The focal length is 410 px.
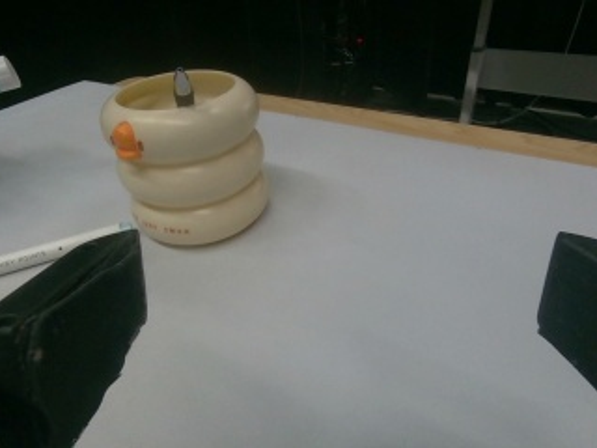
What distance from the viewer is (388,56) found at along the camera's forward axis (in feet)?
6.039

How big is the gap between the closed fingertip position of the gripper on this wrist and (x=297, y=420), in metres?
0.110

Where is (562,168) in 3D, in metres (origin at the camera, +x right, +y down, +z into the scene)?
(0.226, -0.047, 0.344)

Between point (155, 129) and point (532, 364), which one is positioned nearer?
point (532, 364)

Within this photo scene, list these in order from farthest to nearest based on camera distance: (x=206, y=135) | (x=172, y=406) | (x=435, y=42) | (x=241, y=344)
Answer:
(x=435, y=42) > (x=206, y=135) > (x=241, y=344) > (x=172, y=406)

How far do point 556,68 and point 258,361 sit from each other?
5.401 feet

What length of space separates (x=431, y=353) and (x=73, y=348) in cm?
18.5

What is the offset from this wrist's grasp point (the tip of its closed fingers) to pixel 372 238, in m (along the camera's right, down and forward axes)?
(0.043, 0.003, 0.173)

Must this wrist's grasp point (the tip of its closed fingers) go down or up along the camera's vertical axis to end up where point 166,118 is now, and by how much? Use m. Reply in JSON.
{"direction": "up", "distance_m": 0.067}

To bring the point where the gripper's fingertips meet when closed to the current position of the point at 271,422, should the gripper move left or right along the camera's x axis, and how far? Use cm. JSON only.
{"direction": "left", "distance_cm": 2.1}

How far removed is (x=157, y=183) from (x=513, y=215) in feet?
0.821

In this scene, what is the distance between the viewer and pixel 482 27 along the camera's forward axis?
1437mm

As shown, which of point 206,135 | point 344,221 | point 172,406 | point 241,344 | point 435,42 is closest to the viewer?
point 172,406

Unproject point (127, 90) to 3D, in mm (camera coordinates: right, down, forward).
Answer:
(-116, -91, 276)

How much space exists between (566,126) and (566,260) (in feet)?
6.887

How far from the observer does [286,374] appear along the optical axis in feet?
0.668

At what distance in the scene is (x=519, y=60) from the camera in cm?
146.8

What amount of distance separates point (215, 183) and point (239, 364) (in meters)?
0.112

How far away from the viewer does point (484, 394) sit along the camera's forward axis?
0.189 meters

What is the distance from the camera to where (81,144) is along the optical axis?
0.444 metres

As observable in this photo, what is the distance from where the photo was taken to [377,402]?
0.620 feet

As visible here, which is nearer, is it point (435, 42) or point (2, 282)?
point (2, 282)

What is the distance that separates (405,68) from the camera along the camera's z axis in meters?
1.805

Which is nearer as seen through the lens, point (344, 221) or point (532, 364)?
point (532, 364)

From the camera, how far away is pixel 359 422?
182 millimetres

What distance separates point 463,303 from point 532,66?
1.561 meters

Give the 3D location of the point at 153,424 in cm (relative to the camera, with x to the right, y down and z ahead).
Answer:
(-6.7, 9.3, 18.7)
